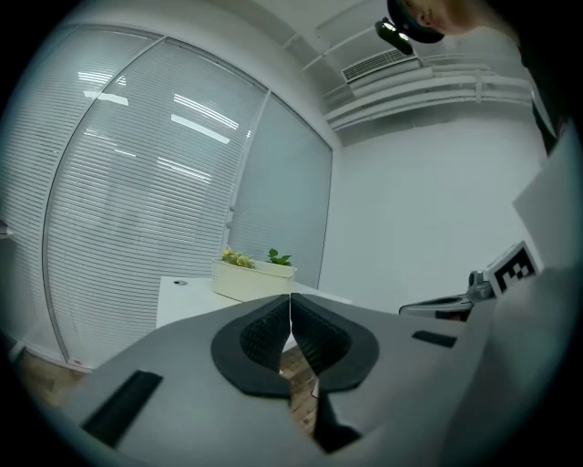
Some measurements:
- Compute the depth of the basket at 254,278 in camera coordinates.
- 498mm
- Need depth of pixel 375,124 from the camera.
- 1622mm
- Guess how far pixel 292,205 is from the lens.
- 1213mm
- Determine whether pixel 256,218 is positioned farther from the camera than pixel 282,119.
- no
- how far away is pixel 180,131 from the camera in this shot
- 558mm
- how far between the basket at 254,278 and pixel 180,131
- 907mm
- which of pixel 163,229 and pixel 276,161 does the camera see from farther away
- pixel 276,161
